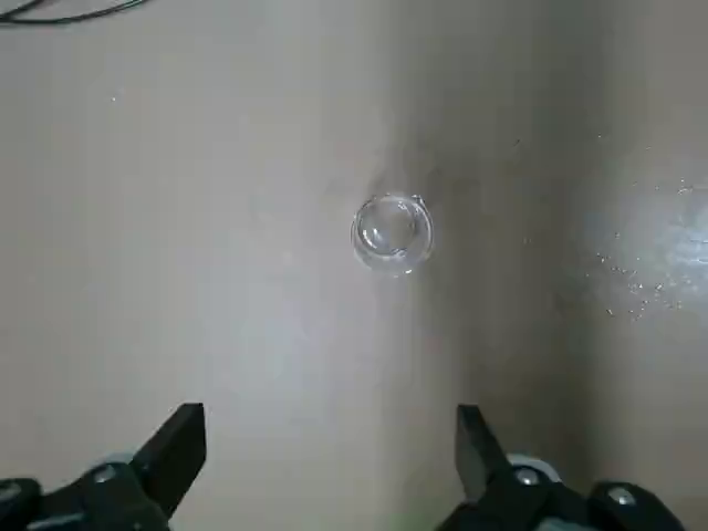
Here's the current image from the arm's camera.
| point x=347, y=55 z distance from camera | 55.5 cm. |
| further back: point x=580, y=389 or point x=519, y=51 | Point x=580, y=389. |
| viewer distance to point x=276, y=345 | 62.3 cm. |
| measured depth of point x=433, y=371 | 63.3 cm. |
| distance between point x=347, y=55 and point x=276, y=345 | 40.8 cm. |
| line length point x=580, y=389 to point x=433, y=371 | 22.5 cm. |
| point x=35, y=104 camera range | 56.1 cm. |
